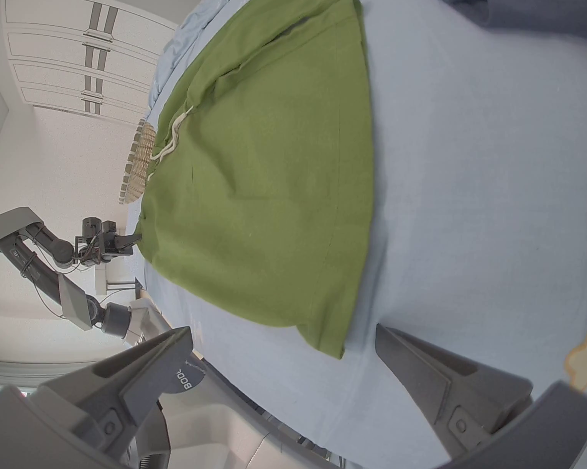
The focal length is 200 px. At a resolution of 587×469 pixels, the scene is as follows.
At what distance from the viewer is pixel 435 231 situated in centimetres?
8.1

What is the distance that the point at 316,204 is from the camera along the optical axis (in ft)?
0.386

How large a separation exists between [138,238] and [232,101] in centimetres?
36.7

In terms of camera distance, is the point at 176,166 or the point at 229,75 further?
the point at 176,166

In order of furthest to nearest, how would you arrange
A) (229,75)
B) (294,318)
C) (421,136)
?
(229,75) > (294,318) > (421,136)

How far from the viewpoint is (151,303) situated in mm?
408

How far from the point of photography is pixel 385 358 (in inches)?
3.14

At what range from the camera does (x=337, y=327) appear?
98 millimetres

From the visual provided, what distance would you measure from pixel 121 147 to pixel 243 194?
296.1 centimetres

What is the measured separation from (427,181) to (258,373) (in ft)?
0.600

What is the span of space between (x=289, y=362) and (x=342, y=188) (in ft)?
0.402

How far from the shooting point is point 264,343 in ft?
0.473

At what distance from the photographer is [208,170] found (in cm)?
20.8

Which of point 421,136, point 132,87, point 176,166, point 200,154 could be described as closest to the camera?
point 421,136

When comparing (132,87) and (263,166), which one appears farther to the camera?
(132,87)

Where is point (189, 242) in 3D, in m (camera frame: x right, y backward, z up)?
(-0.119, -0.209, -0.009)

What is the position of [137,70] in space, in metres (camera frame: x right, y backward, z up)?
(-1.221, -1.004, 1.320)

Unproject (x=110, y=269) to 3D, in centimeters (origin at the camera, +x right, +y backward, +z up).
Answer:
(-270.2, -222.0, -52.9)

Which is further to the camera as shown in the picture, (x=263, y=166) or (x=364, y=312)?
(x=263, y=166)

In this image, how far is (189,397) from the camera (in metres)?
0.173

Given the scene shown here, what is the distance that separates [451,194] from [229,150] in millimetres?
190

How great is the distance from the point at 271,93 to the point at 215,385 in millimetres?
322

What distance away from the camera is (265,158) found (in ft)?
0.498
